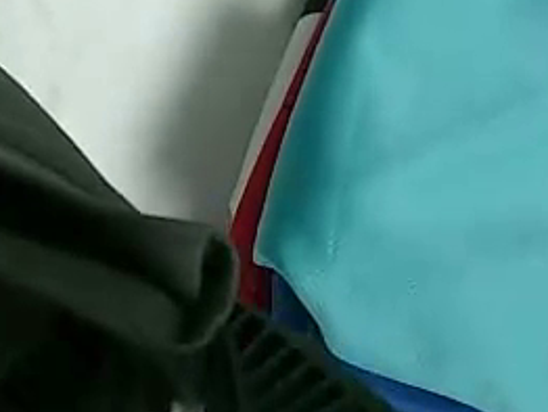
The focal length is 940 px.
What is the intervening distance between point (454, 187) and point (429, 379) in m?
0.05

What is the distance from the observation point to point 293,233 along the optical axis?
232 millimetres

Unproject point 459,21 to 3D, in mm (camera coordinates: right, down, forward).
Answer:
(50, -50, 257)

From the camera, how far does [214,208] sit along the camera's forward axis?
30.0 centimetres

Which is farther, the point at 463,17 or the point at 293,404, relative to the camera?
the point at 463,17

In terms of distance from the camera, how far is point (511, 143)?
0.25 metres

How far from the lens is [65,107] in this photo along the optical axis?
0.29 metres

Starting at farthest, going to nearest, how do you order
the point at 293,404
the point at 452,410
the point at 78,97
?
the point at 78,97
the point at 452,410
the point at 293,404

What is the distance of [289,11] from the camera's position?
314 millimetres

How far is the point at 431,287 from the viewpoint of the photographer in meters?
0.23

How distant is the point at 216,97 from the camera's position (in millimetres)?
305

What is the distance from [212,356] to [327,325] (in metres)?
0.11

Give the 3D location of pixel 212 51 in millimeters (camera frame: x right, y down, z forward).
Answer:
(-20, -51, 306)

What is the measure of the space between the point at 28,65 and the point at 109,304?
0.18 meters

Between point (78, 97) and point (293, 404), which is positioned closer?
point (293, 404)

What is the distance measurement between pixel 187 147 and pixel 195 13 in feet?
0.15

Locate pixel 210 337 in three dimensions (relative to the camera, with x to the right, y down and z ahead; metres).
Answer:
(-0.008, 0.017, 0.125)

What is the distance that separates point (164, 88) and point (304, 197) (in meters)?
0.09

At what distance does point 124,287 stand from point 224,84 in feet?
0.61

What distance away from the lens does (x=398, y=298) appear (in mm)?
232

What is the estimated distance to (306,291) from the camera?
22.8 centimetres

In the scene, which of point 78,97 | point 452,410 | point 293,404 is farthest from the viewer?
point 78,97
